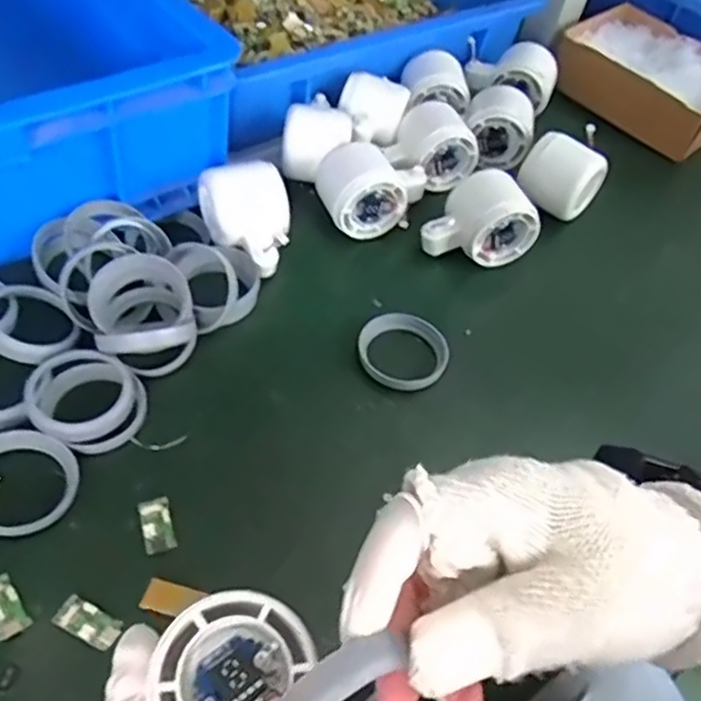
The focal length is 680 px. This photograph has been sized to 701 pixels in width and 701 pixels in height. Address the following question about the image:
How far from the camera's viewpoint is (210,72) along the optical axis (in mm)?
451

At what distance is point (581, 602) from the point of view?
210mm

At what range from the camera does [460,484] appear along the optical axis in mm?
228

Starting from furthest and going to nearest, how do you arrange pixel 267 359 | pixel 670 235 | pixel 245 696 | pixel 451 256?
pixel 670 235
pixel 451 256
pixel 267 359
pixel 245 696

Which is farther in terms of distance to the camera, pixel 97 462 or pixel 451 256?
pixel 451 256

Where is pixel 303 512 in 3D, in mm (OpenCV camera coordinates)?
(-27, 94, 391)

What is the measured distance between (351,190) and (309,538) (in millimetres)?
255

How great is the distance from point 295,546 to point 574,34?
1.973ft

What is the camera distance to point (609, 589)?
0.694 feet

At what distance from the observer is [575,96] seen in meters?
0.712

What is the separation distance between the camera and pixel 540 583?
0.217m

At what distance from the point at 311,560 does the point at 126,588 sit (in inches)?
3.83

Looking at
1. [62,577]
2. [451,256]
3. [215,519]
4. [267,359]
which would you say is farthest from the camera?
[451,256]

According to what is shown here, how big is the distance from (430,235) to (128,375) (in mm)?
246

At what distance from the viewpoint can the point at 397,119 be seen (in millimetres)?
578

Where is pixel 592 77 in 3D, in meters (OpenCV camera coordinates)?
(0.246, -0.277, 0.687)

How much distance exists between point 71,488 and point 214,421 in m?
0.088

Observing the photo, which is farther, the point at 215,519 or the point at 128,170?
the point at 128,170

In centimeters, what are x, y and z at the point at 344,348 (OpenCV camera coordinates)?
(-0.4, -0.1, 46.1)

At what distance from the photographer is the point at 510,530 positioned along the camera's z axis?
0.227 metres

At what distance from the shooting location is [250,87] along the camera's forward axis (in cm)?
51.3

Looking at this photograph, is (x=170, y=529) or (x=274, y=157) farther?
(x=274, y=157)

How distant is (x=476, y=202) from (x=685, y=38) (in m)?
0.429
